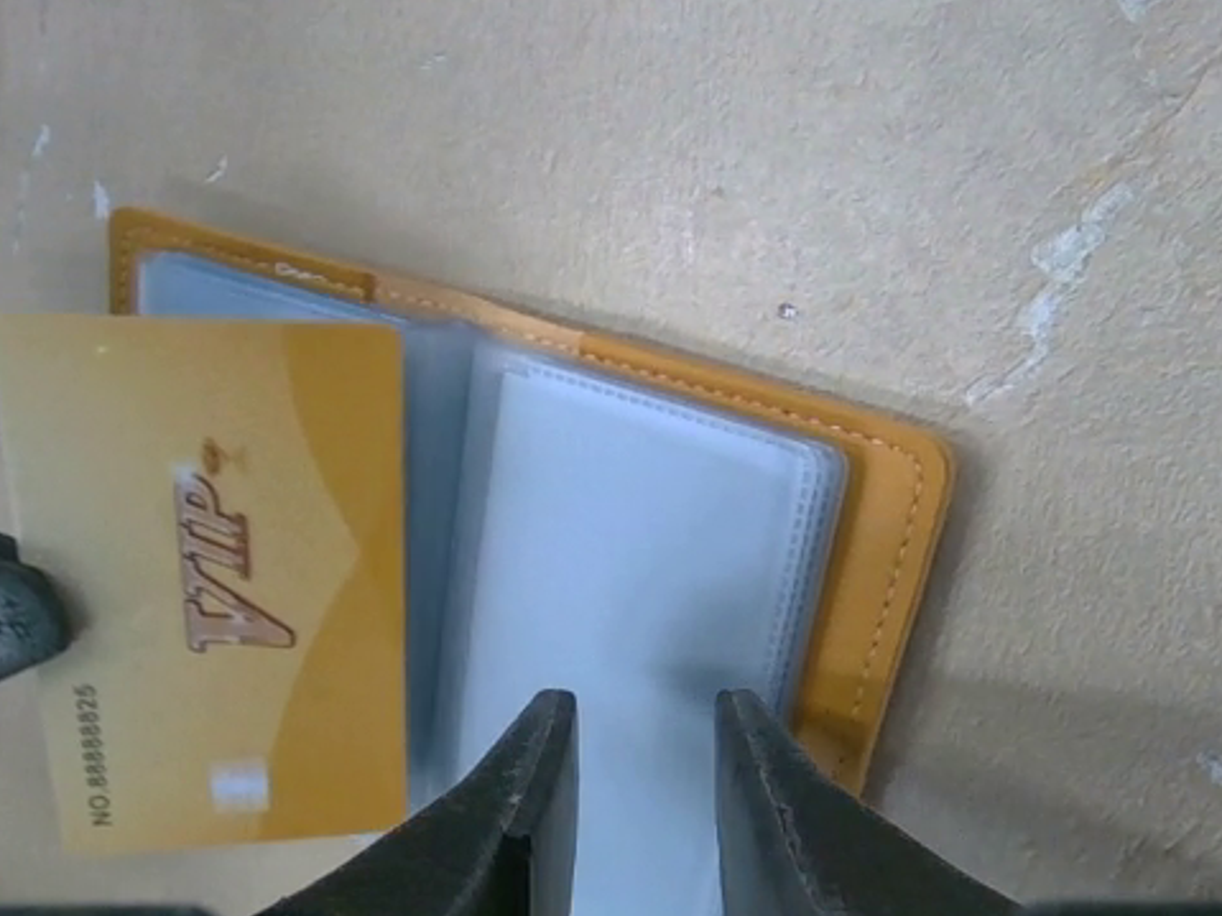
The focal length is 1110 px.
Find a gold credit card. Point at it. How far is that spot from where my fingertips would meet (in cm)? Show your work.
Where the fingertips would meet: at (644, 711), depth ~ 15.0 cm
Gold credit card: at (202, 432), depth ~ 15.5 cm
Ahead = object depth - fingertip depth = 15.5 - 15.0 = 0.5 cm
Right of the fingertips ~ -6.2 cm
Down from the fingertips ~ -3.8 cm
Total distance = sqrt(ahead**2 + right**2 + down**2) = sqrt(0.5**2 + (-6.2)**2 + (-3.8)**2) = 7.3 cm
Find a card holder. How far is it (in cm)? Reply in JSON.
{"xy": [646, 483], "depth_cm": 15.3}
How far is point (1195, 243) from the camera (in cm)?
12.3
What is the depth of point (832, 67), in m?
0.139
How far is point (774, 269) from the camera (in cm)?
14.9
